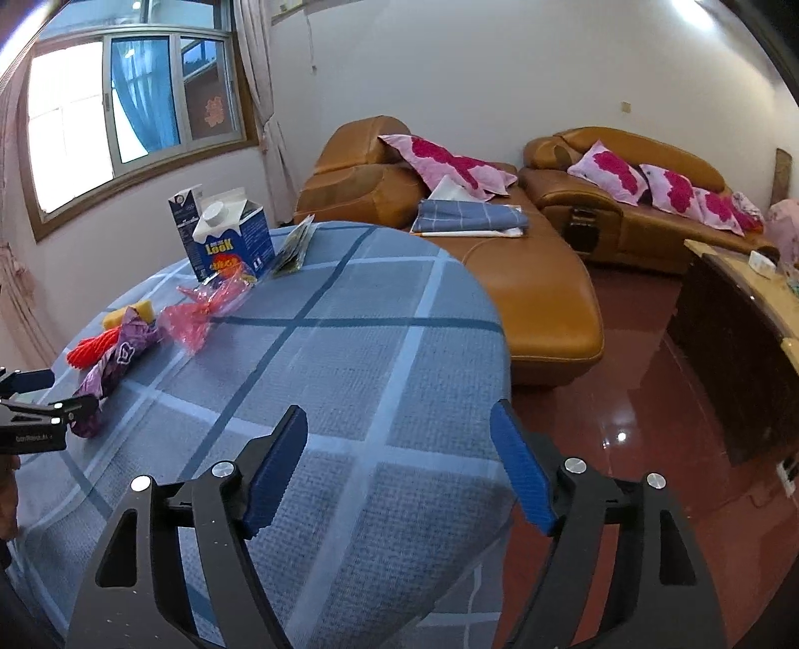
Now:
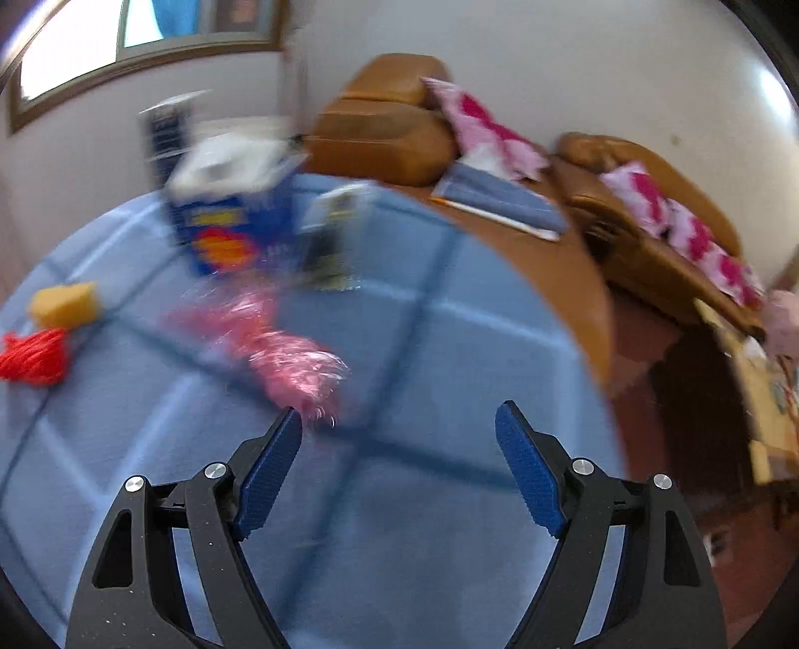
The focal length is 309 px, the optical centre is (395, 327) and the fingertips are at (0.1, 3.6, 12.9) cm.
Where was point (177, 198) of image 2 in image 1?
[198, 241]
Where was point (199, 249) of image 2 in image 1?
[213, 269]
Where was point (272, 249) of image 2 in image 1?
[257, 264]
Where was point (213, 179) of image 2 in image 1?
[215, 224]
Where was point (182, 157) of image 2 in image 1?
[197, 221]
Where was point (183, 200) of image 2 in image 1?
[200, 241]
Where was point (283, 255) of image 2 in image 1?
[264, 267]
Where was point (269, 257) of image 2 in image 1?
[253, 265]
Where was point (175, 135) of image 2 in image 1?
[192, 209]
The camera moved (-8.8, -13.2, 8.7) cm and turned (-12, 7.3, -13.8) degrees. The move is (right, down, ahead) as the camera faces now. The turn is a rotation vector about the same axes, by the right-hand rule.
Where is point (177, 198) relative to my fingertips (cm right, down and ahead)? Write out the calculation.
Match in image 1: (198, 241)
Lens distortion: too large to triangulate
Depth by eye ≈ 15.1 cm
Right of the camera ≈ -14.2 cm
Down from the camera ≈ -8.4 cm
From the fingertips = (right, down, depth) − fingertips = (-14.2, -8.4, 15.1) − (0.1, 3.6, 12.9) = (-14.3, -12.0, 2.2) cm
Between the fingers? no
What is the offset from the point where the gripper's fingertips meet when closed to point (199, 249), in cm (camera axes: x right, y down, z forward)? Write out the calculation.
Match in image 1: (213, 269)
Lens distortion: too large to triangulate
Depth by eye ≈ 18.2 cm
Right of the camera ≈ -14.0 cm
Down from the camera ≈ -5.6 cm
From the fingertips = (right, down, depth) − fingertips = (-14.0, -5.6, 18.2) − (0.1, 3.6, 12.9) = (-14.1, -9.2, 5.3) cm
Between the fingers? no
